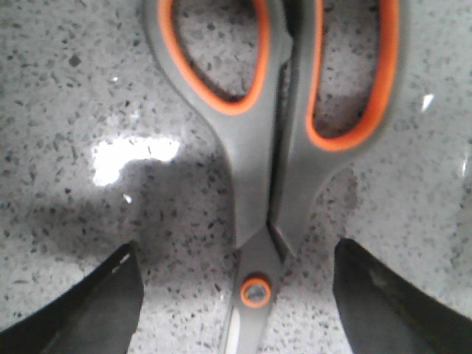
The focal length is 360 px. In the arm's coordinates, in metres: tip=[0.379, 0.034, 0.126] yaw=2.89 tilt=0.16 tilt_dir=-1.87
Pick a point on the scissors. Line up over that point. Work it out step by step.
Scissors: pixel (277, 178)
Going straight down, the gripper lands at: (240, 258)
Error right in the picture ≈ 0.013 m
Error up in the picture ≈ 0.027 m
Picture right, in the arm's axes = (cos(yaw), sin(yaw)) = (cos(2.89), sin(2.89)) = (-0.969, 0.249)
Picture up, in the arm's axes = (-sin(yaw), cos(yaw)) = (-0.249, -0.969)
Move = error right × picture right + error up × picture up = 0.013 × (-0.969, 0.249) + 0.027 × (-0.249, -0.969) = (-0.019, -0.023) m
Target = tip + move = (0.379, 0.034) + (-0.019, -0.023) = (0.360, 0.011) m
Distance to move = √((-0.019)² + (-0.023)²) = 0.030 m
Lined up already (within 0.02 m)? 0.030 ≥ 0.02, so no
